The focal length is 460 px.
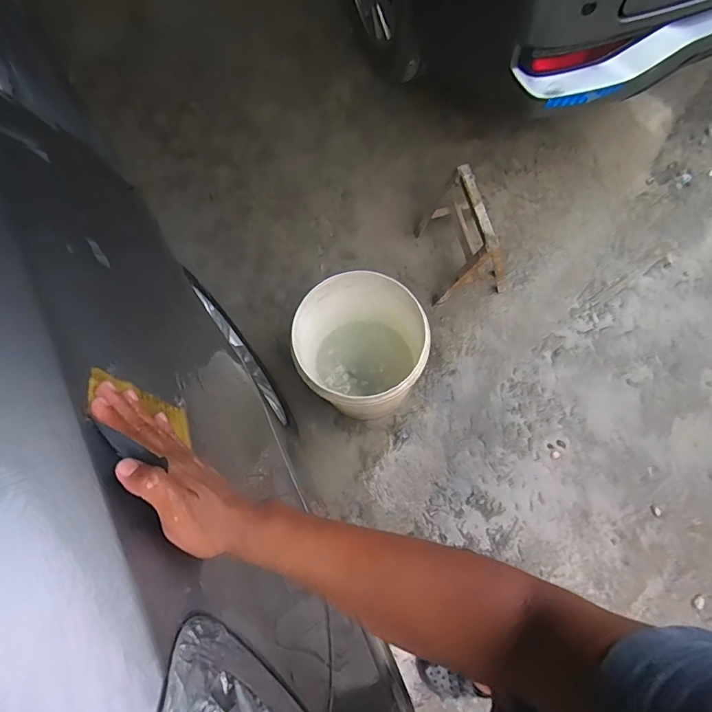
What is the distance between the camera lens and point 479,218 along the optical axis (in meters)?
1.181

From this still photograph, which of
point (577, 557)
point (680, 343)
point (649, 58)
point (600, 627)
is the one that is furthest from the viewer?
point (680, 343)

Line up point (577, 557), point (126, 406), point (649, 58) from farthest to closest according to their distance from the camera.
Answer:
point (577, 557) → point (649, 58) → point (126, 406)

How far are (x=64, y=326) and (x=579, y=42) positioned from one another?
1085 millimetres

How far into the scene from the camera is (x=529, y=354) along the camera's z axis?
1404 millimetres

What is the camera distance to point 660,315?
1417 millimetres

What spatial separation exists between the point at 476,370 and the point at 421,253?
1.357ft

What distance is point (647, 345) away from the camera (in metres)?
1.406

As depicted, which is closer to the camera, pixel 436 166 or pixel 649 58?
pixel 649 58

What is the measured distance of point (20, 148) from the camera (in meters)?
0.544

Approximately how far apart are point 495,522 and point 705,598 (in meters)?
0.535

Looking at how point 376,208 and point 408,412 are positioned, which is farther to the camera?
point 376,208

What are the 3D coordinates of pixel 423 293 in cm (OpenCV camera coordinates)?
(21.3, -19.8, 144.8)

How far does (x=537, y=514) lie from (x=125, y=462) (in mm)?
1205

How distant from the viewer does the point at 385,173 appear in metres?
1.478

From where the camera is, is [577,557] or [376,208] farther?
[376,208]

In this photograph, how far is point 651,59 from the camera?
3.280 ft

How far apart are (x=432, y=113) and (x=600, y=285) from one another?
2.691ft

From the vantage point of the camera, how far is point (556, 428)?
135.0 centimetres

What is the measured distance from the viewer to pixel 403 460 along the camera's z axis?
1.318m

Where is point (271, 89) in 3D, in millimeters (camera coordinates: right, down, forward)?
(-316, -996, 1714)

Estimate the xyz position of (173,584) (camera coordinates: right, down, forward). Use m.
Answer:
(-0.141, 0.176, 0.355)

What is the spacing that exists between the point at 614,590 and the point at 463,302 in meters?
0.875
